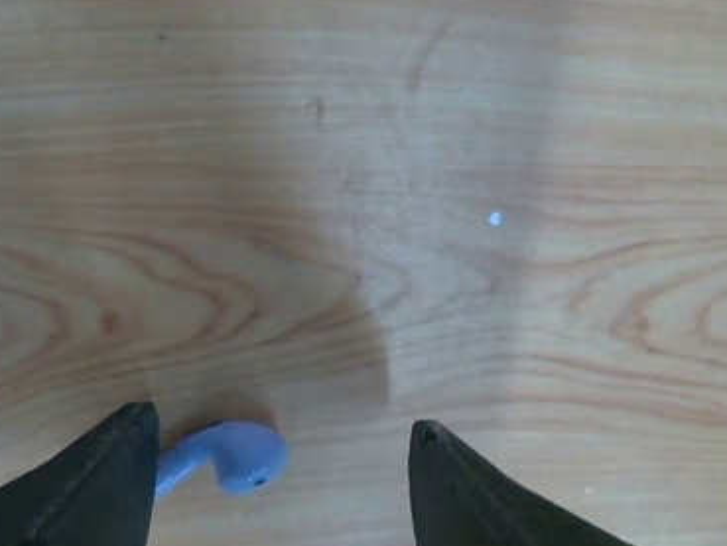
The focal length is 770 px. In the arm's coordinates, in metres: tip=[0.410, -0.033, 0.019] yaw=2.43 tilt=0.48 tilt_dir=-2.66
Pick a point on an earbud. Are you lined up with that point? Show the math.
Earbud: at (245, 452)
Where the gripper would land: (272, 406)
Offset right in the picture ≈ -0.005 m
Offset up in the picture ≈ -0.006 m
Picture right, in the arm's axes = (cos(yaw), sin(yaw)) = (cos(2.43), sin(2.43)) = (-0.757, 0.653)
Picture up, in the arm's axes = (-sin(yaw), cos(yaw)) = (-0.653, -0.757)
Move = offset right × picture right + offset up × picture up = -0.005 × (-0.757, 0.653) + (-0.006) × (-0.653, -0.757) = (0.008, 0.001) m
Goal = tip + move = (0.410, -0.033) + (0.008, 0.001) = (0.418, -0.032) m
Distance to move = √(0.008² + 0.001²) = 0.008 m
Lined up (within 0.02 m)? 0.008 < 0.02, so yes
